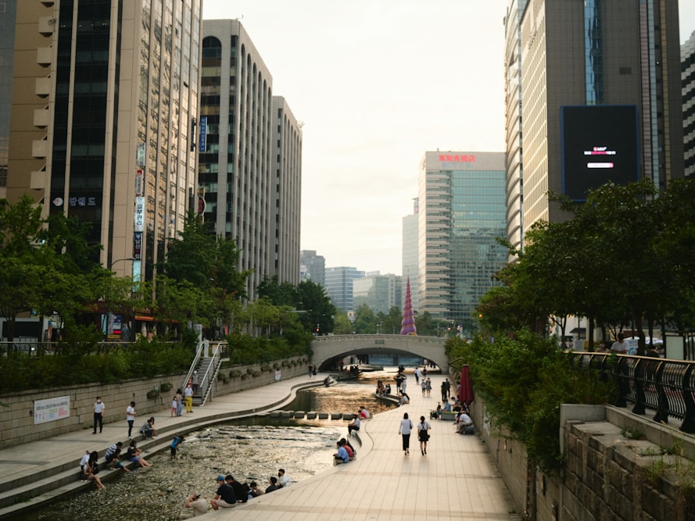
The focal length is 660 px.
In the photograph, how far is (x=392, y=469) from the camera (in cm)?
2510

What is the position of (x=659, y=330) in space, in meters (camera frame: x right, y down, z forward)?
(29.37, 6.63, 62.09)

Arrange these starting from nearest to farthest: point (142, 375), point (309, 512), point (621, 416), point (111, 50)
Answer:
point (621, 416), point (309, 512), point (142, 375), point (111, 50)

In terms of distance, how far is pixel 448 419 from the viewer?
41.0m

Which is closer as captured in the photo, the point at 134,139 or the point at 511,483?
the point at 511,483

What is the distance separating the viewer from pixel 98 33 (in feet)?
218

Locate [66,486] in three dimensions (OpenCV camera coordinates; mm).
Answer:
(-9710, 7796, 22488)

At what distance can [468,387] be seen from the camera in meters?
36.8

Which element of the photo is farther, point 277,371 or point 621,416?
point 277,371

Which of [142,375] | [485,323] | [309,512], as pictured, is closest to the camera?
[309,512]

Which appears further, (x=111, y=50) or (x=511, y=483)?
(x=111, y=50)

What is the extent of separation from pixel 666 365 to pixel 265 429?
101 feet

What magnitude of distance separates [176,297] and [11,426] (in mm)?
24967

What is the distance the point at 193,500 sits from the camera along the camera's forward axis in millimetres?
20316

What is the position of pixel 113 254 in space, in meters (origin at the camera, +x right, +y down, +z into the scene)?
(-22.99, -0.61, 64.15)

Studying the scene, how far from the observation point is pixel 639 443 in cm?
993

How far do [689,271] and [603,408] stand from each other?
14.2 m

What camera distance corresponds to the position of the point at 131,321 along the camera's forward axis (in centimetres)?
5462

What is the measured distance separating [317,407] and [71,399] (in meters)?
23.6

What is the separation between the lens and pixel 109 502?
2140 centimetres

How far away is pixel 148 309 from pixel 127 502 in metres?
38.4

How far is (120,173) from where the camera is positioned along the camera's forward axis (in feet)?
215

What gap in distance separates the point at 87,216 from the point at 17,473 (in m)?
46.6
